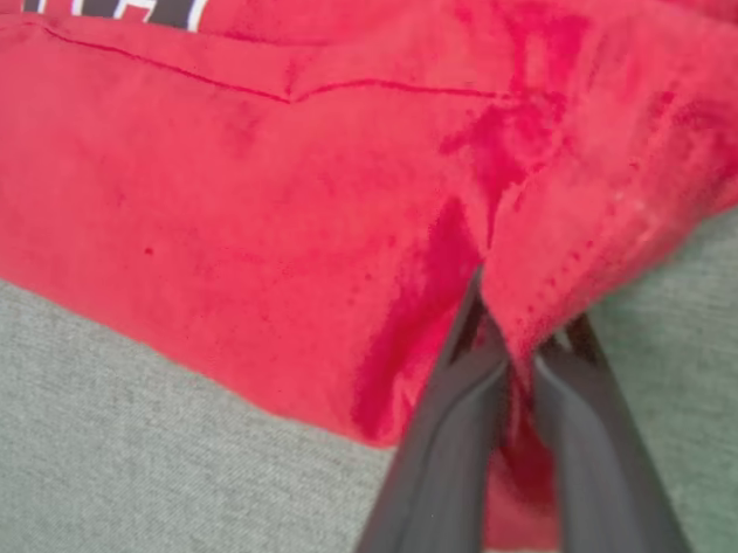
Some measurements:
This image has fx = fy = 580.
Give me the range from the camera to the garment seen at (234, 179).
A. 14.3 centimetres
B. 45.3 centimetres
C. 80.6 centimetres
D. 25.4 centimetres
A
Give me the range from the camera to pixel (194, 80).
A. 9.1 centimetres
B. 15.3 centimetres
B
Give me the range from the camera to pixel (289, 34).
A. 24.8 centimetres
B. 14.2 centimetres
B
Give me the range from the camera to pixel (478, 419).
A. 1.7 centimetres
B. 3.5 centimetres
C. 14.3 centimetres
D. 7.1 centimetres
D
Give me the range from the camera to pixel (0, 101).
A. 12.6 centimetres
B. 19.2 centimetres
B
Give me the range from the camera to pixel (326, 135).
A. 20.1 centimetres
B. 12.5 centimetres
B
